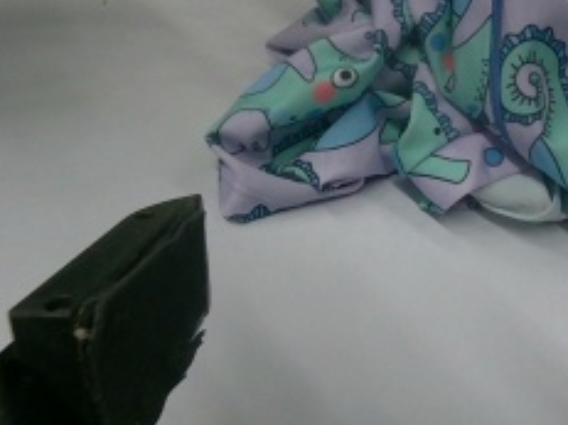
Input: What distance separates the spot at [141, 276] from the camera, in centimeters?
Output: Roughly 7.8 cm.
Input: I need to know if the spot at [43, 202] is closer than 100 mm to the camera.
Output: no
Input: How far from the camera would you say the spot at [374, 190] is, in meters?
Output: About 0.215 m from the camera.
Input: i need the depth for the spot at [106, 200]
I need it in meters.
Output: Its depth is about 0.214 m.
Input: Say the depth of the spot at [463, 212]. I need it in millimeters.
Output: Its depth is about 204 mm.
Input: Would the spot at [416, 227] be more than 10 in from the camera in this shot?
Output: no
